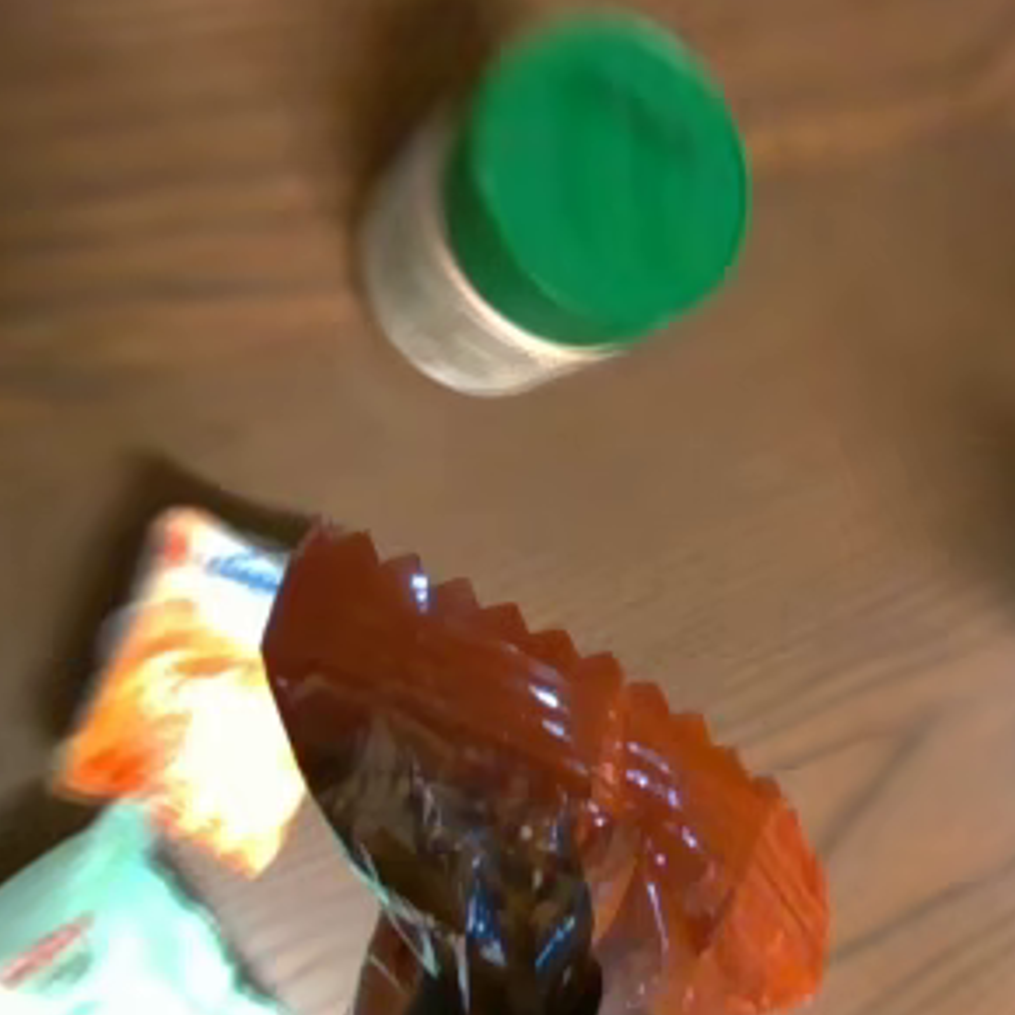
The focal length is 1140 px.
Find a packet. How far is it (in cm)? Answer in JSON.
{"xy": [176, 743], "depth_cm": 25.3}
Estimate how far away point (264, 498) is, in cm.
29.0
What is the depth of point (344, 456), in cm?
29.9
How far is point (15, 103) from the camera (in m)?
0.265
